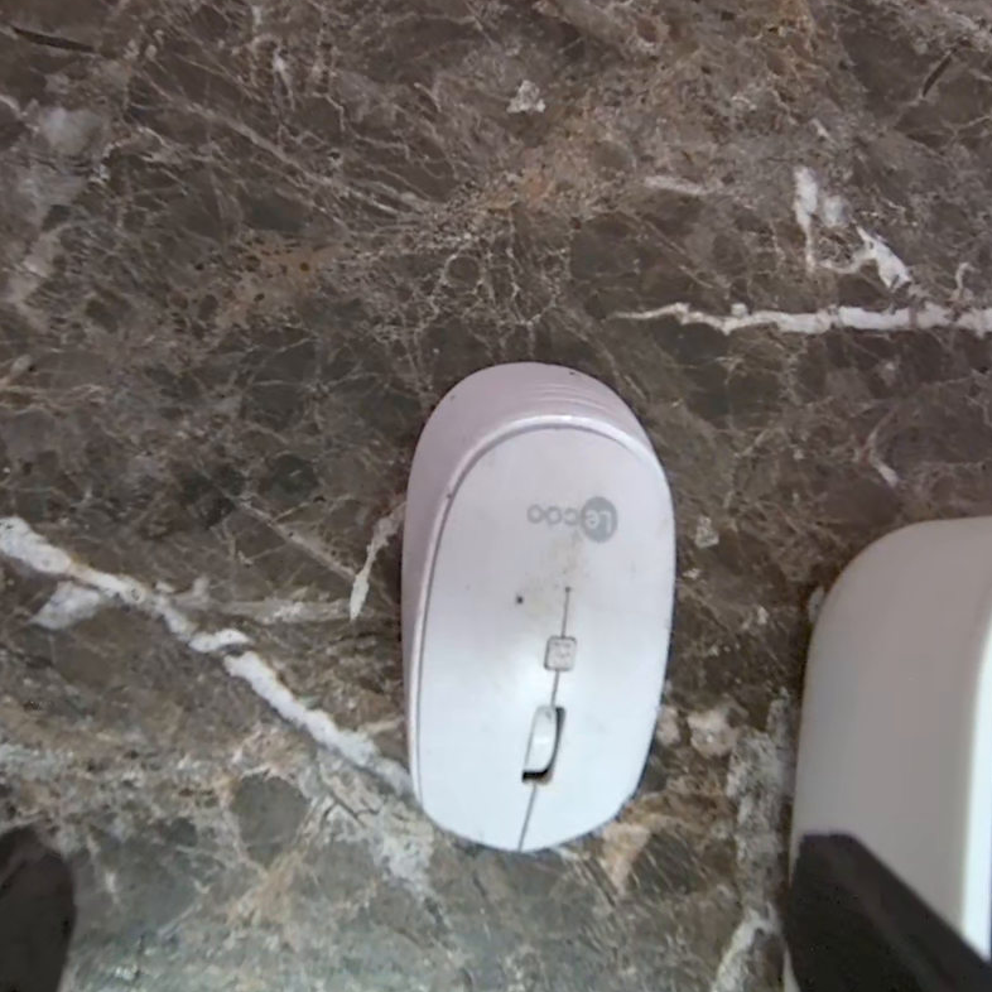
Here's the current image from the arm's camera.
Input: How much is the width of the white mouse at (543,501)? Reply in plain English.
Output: The white mouse at (543,501) has a width of 2.3 in.
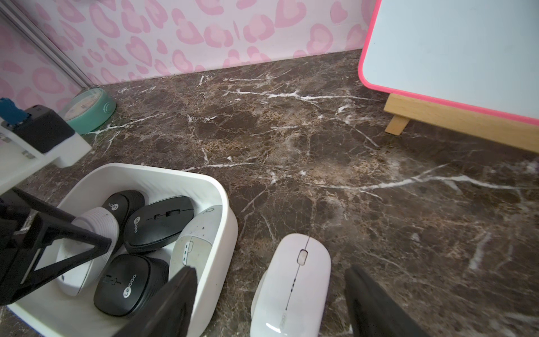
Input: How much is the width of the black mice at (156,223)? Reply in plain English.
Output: The black mice at (156,223) has a width of 2.2 in.
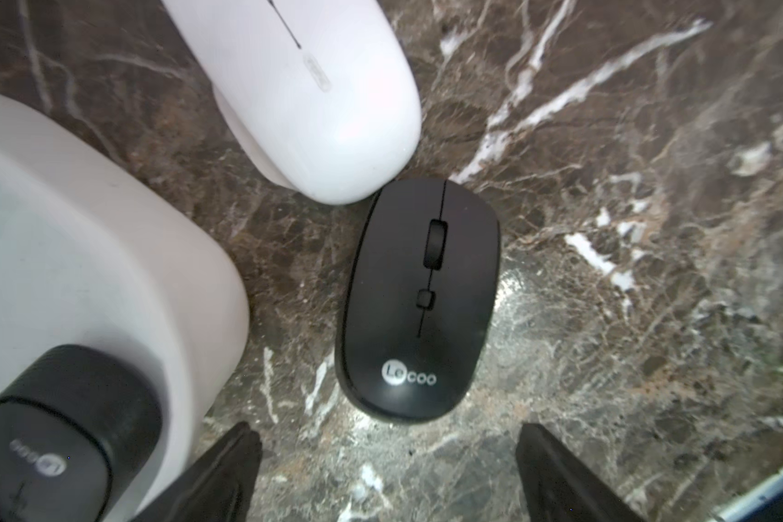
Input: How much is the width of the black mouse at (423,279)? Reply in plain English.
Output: The black mouse at (423,279) has a width of 2.1 in.
